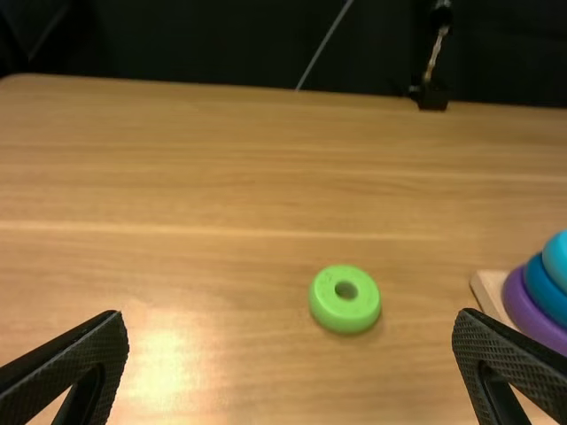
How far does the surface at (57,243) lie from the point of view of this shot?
28.5 cm
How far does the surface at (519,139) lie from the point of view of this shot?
51.5 cm
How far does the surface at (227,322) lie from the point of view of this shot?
24.2 cm
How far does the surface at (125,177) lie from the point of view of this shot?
36.3 cm
